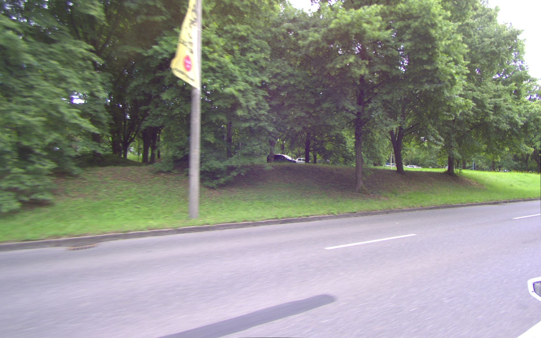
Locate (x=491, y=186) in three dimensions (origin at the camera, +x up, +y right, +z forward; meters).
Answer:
(-1.25, 18.05, 22.87)

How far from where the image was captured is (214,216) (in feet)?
28.5

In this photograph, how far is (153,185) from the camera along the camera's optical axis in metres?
11.7

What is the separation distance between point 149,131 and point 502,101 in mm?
26955

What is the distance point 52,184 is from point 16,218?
7.19 ft

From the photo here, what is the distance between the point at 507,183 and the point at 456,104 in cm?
1807

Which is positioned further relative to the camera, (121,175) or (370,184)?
(370,184)

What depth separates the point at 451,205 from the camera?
14.0 meters

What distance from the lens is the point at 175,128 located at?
12939 millimetres

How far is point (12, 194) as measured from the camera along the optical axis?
296 inches

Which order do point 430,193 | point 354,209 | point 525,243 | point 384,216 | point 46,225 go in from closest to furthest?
1. point 525,243
2. point 46,225
3. point 384,216
4. point 354,209
5. point 430,193

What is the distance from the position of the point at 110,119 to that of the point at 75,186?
357 centimetres

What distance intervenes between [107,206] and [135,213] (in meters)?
1.39

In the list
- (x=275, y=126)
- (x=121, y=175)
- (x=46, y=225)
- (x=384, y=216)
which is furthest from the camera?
(x=275, y=126)

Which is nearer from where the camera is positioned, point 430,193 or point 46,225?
point 46,225

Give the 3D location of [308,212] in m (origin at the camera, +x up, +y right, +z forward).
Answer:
(-1.39, 1.25, 9.59)

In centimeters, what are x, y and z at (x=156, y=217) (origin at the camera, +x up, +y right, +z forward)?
(-134, -345, 827)

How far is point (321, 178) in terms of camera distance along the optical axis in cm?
1684

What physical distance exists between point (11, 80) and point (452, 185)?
26.0m

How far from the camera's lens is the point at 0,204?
706 cm

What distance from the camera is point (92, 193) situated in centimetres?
994

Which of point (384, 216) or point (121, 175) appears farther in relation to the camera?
point (121, 175)

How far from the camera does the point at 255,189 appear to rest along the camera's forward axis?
43.0ft
